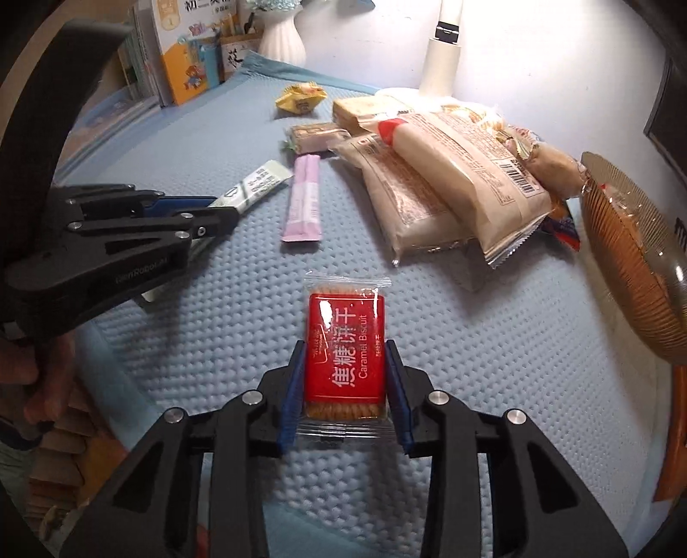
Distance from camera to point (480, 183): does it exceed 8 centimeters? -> Yes.
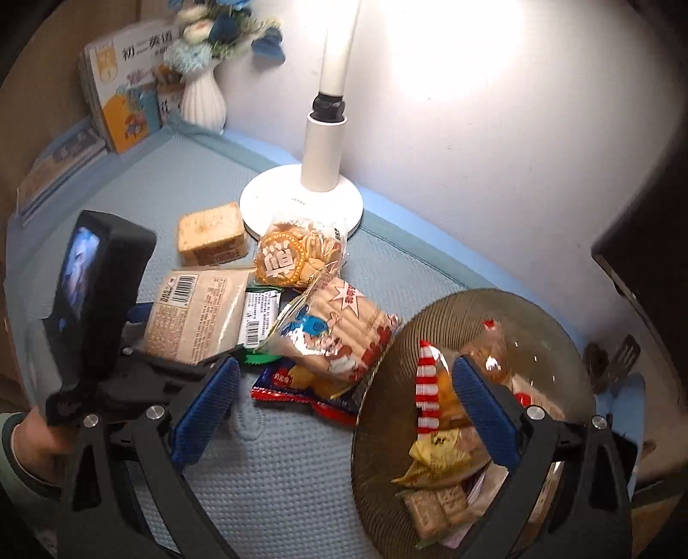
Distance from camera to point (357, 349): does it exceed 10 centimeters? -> Yes.
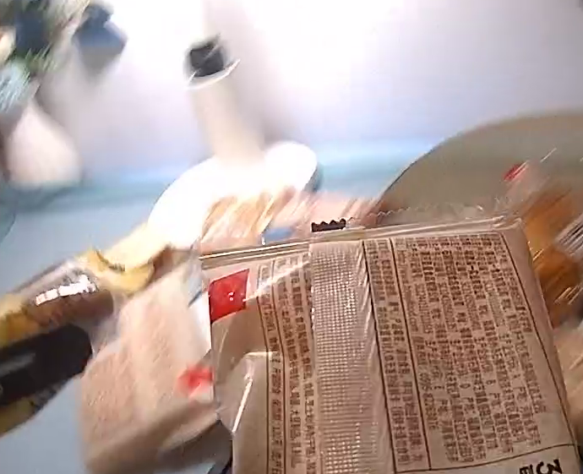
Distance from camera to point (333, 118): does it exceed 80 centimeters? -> No.
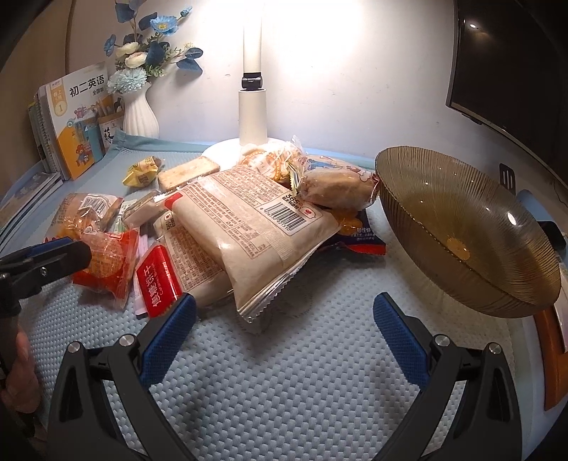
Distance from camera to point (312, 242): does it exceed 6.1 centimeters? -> Yes.
